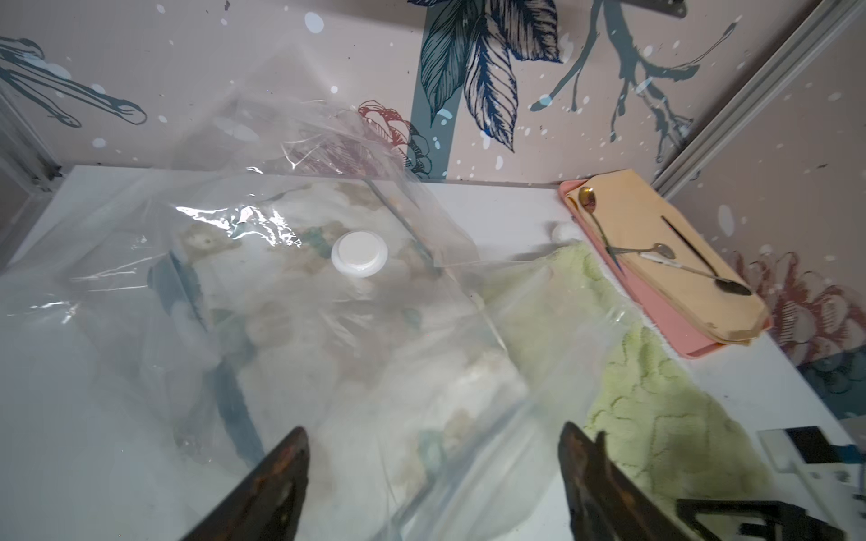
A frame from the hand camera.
the round white valve cap lateral offset from the fingertips (mm; count left as positive):
75
the bag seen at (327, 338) side-to-side offset from the fingertips (mm; positive means left):
90
jaw tips to the bag forward along the tool axis (mm):
146
